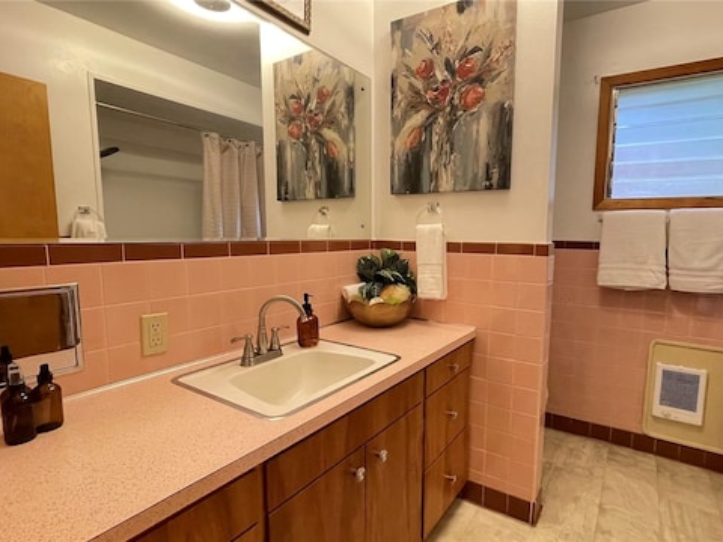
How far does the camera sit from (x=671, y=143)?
175 cm

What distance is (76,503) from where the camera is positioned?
23.3 inches

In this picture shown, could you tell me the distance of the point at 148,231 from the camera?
109 cm

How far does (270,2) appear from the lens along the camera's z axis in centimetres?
131

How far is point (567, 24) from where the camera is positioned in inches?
79.0

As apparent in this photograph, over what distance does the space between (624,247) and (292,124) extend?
175cm

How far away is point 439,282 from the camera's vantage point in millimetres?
1573

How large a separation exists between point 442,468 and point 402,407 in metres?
0.47

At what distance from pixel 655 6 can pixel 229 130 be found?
2172 millimetres

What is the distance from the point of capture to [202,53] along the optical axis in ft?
3.93

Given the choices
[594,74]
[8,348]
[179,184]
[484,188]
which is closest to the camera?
[8,348]

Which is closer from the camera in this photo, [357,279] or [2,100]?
[2,100]

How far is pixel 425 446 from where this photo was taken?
4.18 feet

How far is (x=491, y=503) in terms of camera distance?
5.17 feet

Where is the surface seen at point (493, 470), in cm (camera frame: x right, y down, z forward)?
(58, 87, 157)

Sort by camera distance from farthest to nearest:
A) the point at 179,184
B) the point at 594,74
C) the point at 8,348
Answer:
the point at 594,74
the point at 179,184
the point at 8,348

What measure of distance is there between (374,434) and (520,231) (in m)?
0.96

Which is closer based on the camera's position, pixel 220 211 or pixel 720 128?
pixel 220 211

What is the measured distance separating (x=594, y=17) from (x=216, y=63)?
6.57 ft

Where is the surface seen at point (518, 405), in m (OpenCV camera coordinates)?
(0.66, 0.56, 1.47)

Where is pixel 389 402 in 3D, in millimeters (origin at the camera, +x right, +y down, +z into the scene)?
(88, 380, 1068)

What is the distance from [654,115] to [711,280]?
2.97 ft

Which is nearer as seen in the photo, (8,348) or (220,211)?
(8,348)
